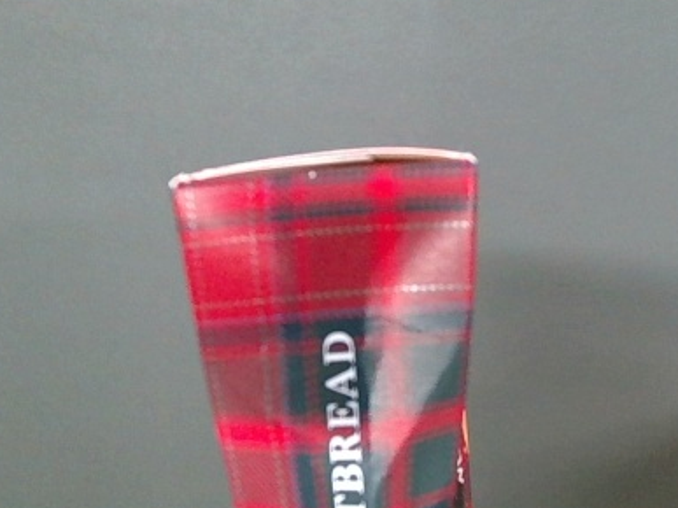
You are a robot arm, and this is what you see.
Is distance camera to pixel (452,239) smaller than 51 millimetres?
No
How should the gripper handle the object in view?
It should be grasped gently by its sides, as it appears to be a thin carton that could be crushed.
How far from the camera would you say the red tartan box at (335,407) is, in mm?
The depth is 93 millimetres.
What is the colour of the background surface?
Plain grey
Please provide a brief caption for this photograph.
Tartan shortbread box against a plain backdrop
